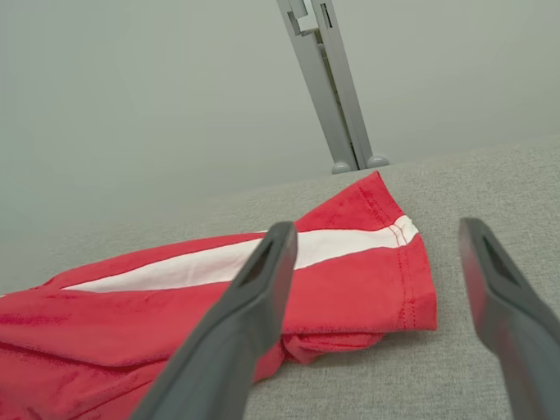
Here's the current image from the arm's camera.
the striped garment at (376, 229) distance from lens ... 28.4 centimeters.
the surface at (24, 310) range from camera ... 30.0 centimeters.
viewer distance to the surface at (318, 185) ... 42.4 centimeters.
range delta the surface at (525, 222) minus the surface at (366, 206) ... -5.1 centimeters.
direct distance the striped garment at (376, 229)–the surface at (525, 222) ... 10.6 centimeters.
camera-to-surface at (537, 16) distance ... 51.0 centimeters.
